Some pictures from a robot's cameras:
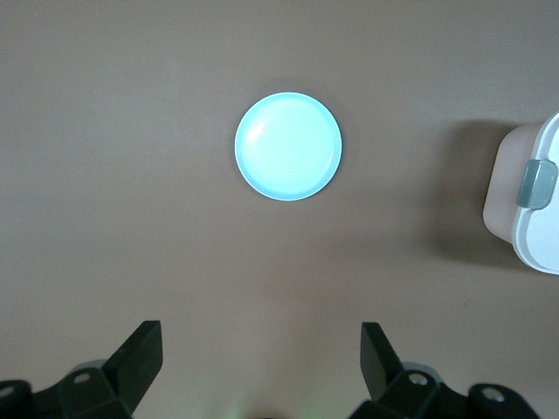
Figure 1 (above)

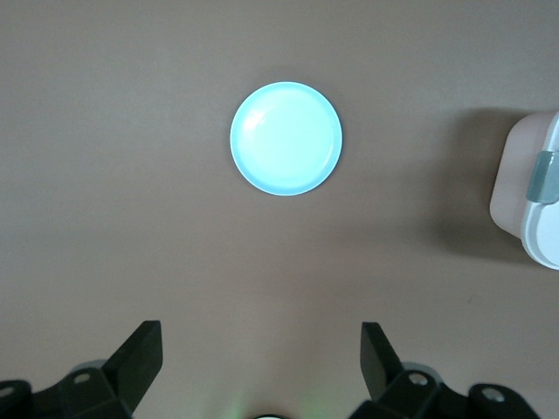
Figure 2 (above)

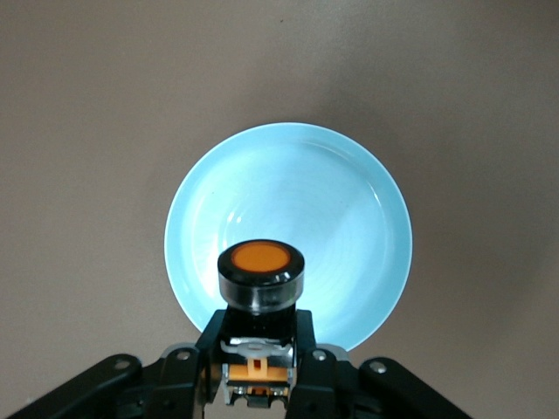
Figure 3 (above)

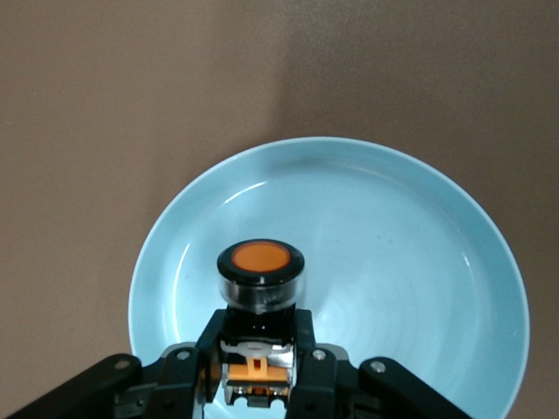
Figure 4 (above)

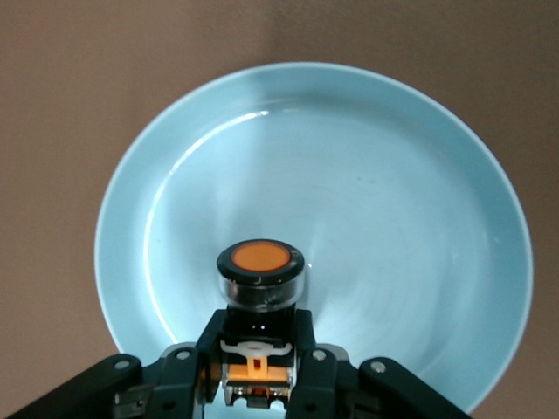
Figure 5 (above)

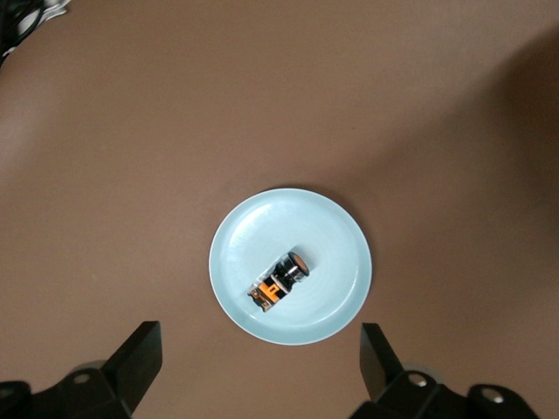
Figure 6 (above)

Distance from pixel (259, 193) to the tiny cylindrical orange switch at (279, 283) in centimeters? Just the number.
10.0
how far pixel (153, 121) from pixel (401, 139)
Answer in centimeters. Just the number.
28.0
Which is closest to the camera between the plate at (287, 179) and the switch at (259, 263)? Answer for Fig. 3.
switch
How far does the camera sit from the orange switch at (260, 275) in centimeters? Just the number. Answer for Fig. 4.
12.6
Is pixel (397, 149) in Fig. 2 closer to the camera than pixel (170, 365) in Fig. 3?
No.
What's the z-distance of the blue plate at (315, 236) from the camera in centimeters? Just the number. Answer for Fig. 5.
15.5
